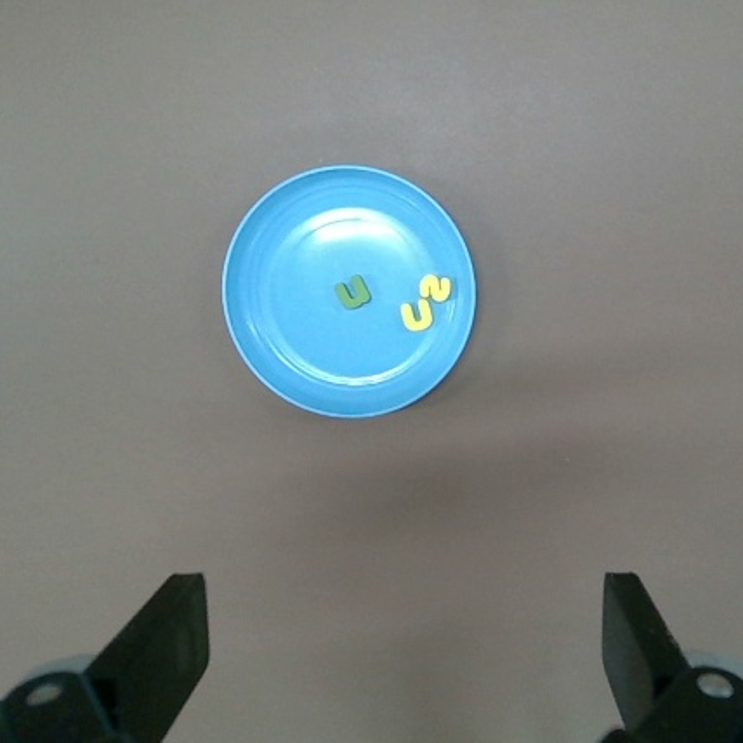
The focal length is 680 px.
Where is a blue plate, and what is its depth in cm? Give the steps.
Pixel: (349, 275)
Endpoints: (223, 292), (474, 292)
Span in pixels = 474 - 223 = 251 px
Actual span ≈ 19.7 cm
Distance = focal length · actual span / span in pixels = 680 · 19.7 / 251 = 53.4 cm
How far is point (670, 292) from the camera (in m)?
0.550
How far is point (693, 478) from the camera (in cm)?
57.3
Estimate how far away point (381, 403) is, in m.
0.541
